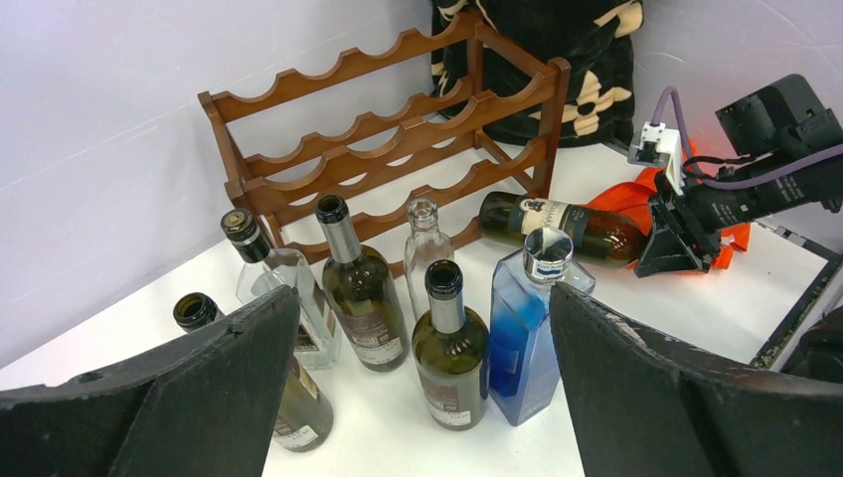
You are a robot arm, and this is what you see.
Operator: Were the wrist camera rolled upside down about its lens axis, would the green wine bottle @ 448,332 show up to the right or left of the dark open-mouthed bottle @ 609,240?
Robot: right
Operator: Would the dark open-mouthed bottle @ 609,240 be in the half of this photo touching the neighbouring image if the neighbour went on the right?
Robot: yes
